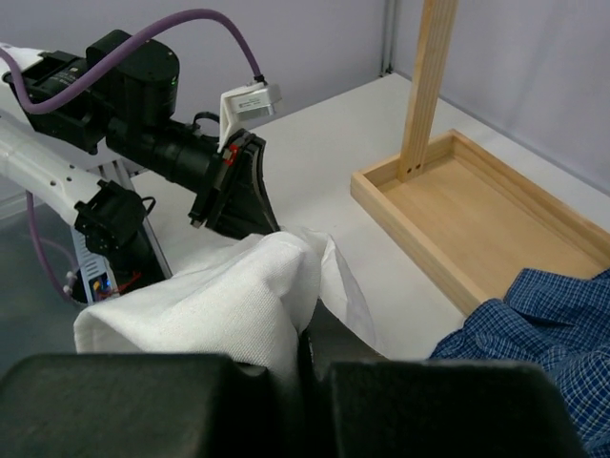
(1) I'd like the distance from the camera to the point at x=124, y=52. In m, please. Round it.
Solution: 0.29
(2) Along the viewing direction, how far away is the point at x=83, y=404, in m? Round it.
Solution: 0.03
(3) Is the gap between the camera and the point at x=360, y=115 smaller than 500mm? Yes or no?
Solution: no
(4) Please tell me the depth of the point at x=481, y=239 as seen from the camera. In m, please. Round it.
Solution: 0.60
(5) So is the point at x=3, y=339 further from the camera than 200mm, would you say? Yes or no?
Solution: yes
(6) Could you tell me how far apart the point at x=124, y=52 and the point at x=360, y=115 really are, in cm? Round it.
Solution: 64
